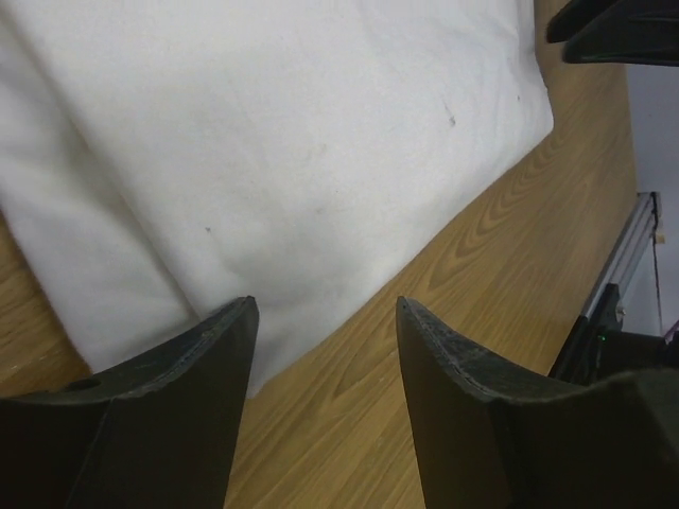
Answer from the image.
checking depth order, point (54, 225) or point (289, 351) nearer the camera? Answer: point (54, 225)
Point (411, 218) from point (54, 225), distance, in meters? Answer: 0.130 m
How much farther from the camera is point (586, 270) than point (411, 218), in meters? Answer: 0.271 m
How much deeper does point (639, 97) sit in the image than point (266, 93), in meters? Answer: 0.429 m
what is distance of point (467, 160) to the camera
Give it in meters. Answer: 0.204 m
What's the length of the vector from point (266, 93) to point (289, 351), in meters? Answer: 0.093 m
